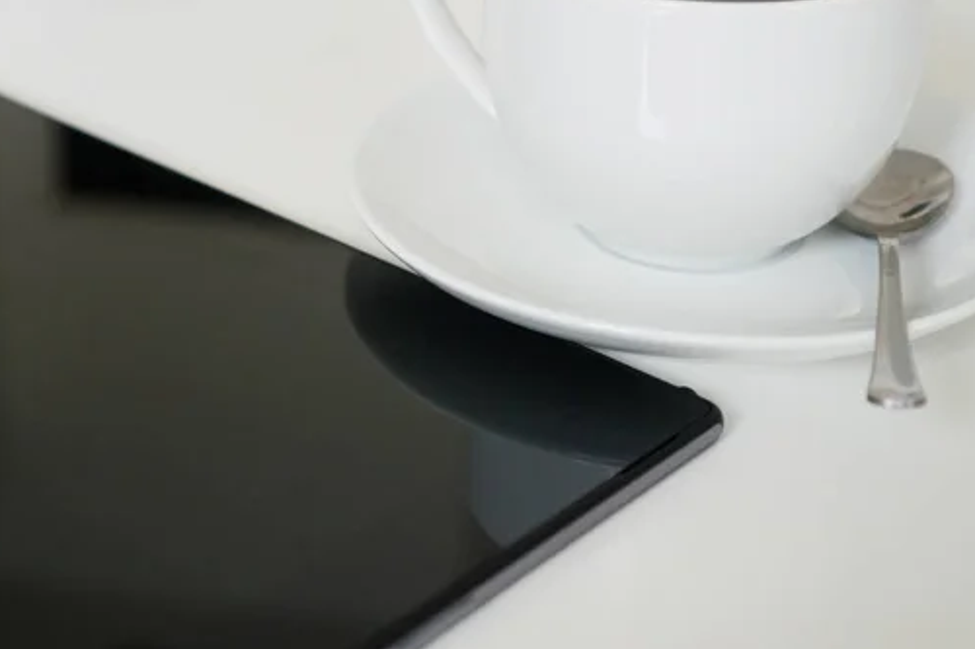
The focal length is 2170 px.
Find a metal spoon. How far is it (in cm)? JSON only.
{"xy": [886, 223], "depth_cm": 48.5}
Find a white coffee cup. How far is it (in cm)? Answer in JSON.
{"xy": [687, 67], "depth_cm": 43.7}
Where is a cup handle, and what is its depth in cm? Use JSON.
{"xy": [439, 6], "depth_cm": 50.0}
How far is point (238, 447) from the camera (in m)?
0.414
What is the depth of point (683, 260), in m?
0.473
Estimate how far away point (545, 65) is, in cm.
45.2
